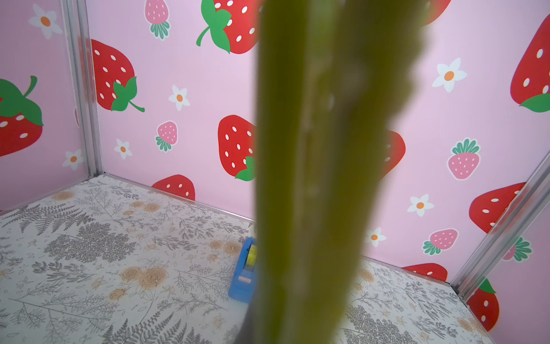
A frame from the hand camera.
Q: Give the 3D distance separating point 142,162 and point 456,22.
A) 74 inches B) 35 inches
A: B) 35 inches
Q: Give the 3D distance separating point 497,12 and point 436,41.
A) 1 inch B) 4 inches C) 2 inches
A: B) 4 inches
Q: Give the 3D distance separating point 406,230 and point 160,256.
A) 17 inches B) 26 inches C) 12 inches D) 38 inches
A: B) 26 inches
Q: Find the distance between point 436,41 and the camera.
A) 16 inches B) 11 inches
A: A) 16 inches
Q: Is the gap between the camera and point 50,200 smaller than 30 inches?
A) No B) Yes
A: B) Yes
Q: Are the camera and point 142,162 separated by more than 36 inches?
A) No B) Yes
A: A) No
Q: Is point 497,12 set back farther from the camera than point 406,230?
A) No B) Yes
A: A) No
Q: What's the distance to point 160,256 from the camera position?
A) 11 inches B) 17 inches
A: B) 17 inches
